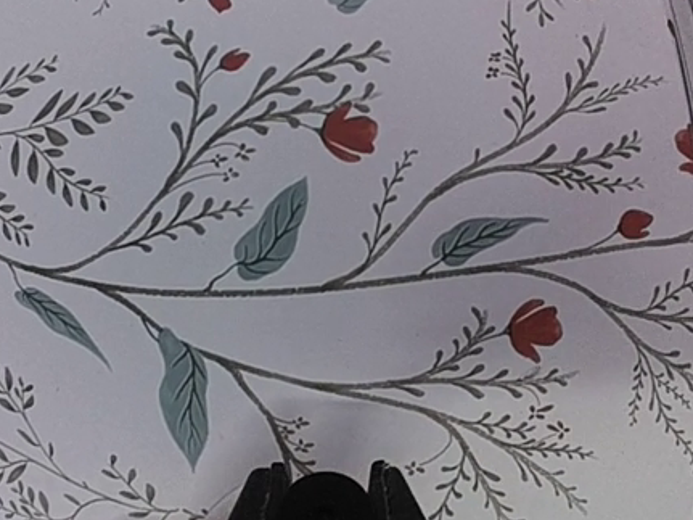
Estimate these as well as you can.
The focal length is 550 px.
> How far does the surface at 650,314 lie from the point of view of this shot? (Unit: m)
0.139m
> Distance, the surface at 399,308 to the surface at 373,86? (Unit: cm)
6.3cm
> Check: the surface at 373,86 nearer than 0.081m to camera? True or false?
False
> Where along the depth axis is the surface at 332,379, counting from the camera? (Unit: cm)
14.6cm
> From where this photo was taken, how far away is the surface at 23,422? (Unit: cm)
15.2cm
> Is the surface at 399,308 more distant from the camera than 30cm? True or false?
False
